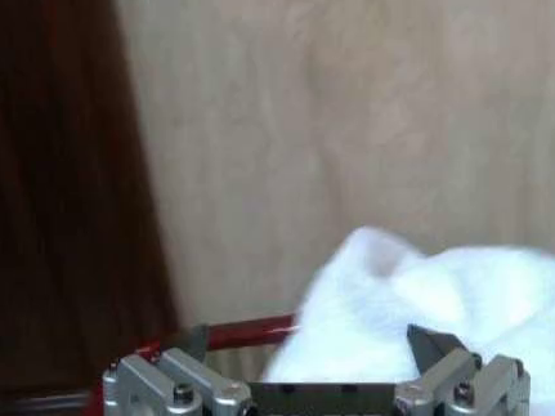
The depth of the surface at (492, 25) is 305 millimeters.
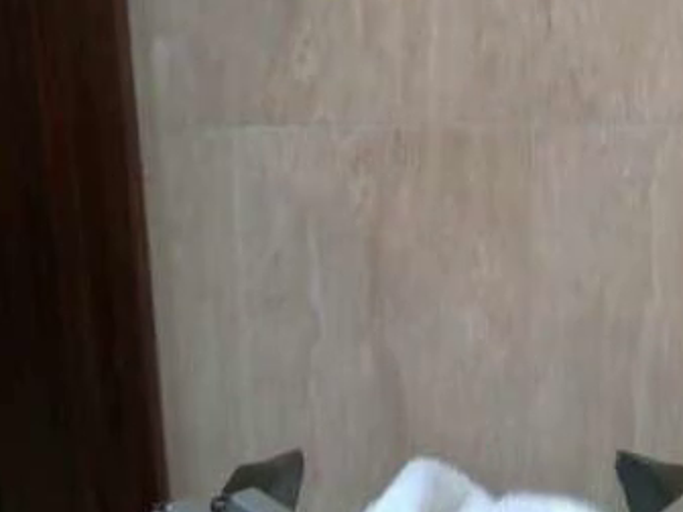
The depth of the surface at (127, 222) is 417 millimeters.
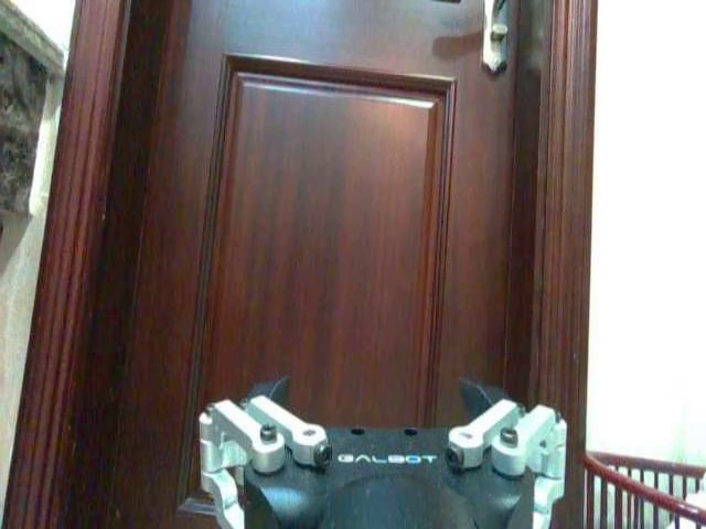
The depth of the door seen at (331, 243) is 670 millimeters.
